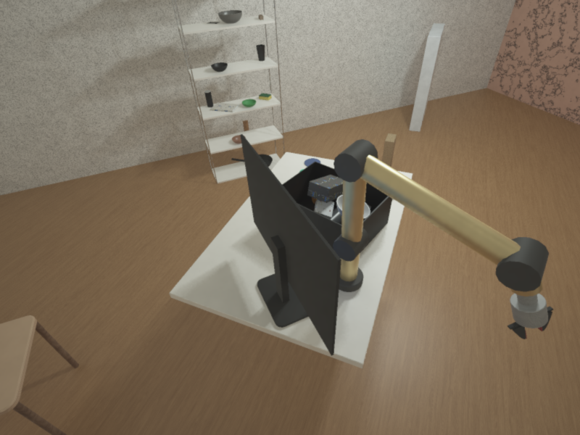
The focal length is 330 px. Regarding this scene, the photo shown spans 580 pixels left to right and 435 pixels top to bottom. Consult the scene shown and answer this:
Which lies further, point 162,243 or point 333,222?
point 162,243

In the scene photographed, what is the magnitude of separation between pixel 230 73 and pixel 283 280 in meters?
2.023

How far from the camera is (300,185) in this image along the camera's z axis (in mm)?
1534

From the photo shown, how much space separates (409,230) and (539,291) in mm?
1791

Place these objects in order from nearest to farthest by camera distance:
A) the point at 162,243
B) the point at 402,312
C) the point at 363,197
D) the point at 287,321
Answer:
the point at 363,197, the point at 287,321, the point at 402,312, the point at 162,243

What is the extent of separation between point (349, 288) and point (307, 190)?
0.584 metres

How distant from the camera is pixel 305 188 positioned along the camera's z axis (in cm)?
157.9

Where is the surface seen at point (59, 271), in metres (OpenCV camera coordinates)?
(-1.637, 0.383, 2.360)

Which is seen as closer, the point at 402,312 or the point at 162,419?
the point at 162,419

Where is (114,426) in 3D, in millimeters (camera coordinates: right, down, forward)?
(-837, 996, 1586)

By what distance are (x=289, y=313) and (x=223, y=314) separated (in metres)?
0.232

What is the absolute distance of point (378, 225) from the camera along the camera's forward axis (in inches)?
53.77

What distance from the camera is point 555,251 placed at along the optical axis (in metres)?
2.285

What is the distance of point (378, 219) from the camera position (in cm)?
133.6

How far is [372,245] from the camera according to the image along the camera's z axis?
1.362 meters

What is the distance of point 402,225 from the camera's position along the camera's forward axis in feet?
8.366

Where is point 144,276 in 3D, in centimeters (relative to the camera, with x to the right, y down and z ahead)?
(-99.8, 40.6, 228.7)

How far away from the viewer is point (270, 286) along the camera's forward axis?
121.7 cm

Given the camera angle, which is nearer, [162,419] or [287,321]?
[287,321]

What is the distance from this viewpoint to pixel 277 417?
1.584 metres

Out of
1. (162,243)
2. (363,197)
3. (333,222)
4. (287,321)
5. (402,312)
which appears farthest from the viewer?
(162,243)

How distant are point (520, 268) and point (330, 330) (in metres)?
0.445

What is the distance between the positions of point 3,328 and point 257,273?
3.983ft
